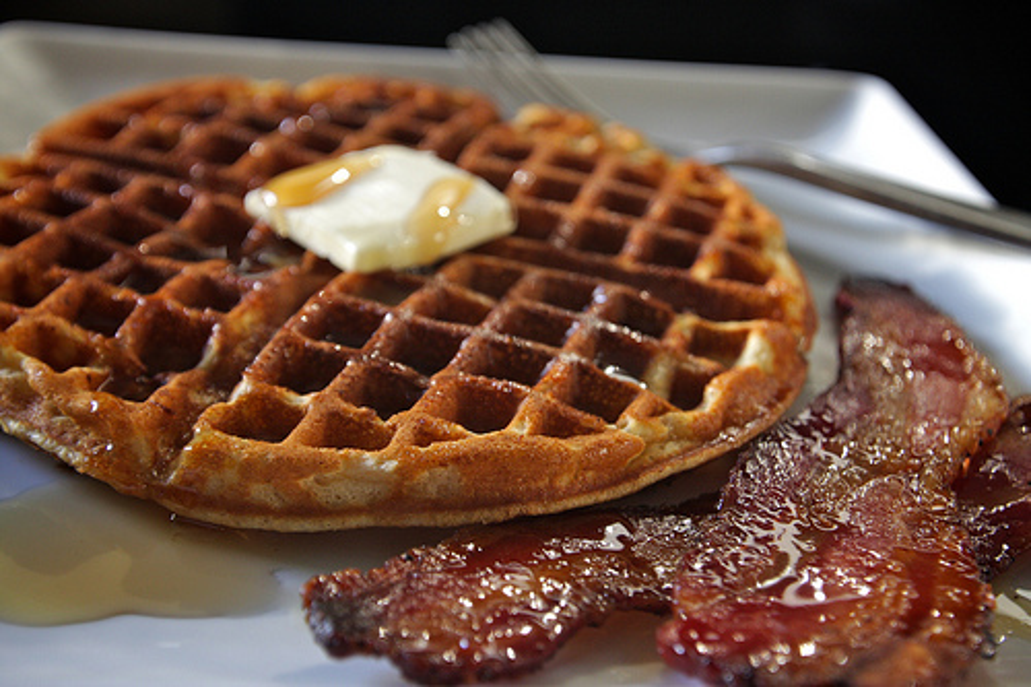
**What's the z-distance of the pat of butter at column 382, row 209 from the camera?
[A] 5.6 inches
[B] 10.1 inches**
[B] 10.1 inches

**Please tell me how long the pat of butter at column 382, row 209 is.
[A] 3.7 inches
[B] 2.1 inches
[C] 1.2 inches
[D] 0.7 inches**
[B] 2.1 inches

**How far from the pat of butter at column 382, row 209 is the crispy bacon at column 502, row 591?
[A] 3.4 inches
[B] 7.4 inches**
[A] 3.4 inches

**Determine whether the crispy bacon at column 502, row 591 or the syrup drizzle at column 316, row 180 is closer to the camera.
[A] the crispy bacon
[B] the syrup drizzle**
[A] the crispy bacon

